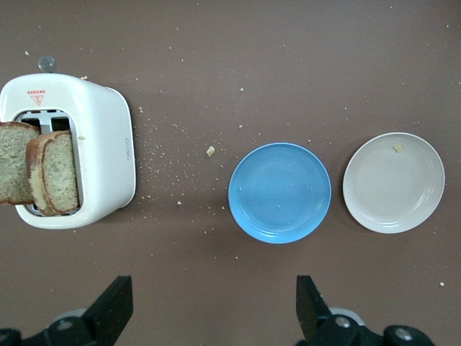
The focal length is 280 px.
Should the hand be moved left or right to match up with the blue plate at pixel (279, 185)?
right
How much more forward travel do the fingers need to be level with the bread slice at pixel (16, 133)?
approximately 20.3 centimeters
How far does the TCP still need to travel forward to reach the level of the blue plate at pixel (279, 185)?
approximately 39.0 centimeters
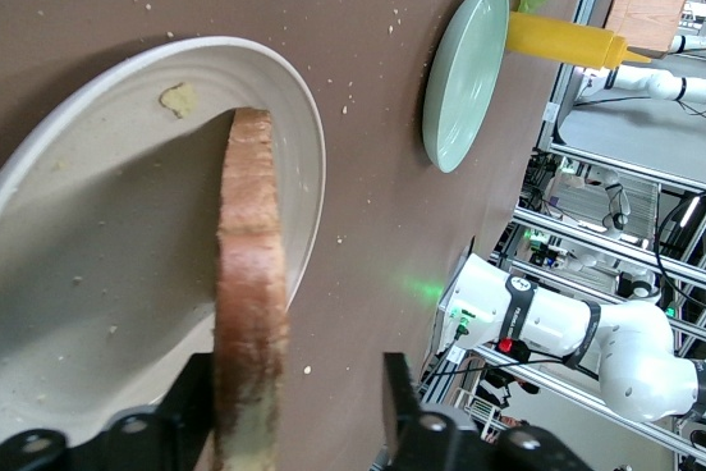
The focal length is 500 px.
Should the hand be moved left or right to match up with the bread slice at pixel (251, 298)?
left
